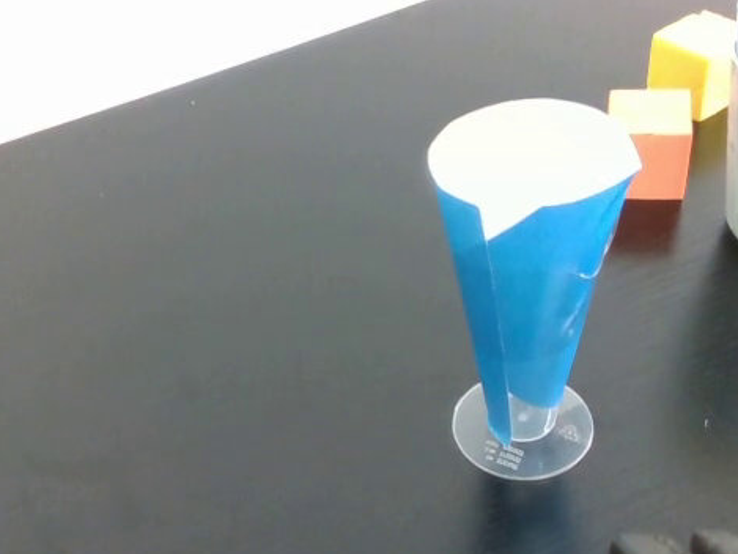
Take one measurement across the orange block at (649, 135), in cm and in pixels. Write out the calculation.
Real size ~ 5.4 cm
Edges: (649, 88), (649, 199)
Apparent size = 199 - 88 = 111 px
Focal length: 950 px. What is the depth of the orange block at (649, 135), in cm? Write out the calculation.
Depth = focal length * real size / apparent size = 950 * 5.4 / 111 = 46.2 cm
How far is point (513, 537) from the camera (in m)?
0.348
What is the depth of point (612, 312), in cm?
42.4
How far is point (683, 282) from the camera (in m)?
0.431
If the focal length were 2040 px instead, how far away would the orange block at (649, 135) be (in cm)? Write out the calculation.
Depth = focal length * real size / apparent size = 2040 * 5.4 / 111 = 99.2 cm
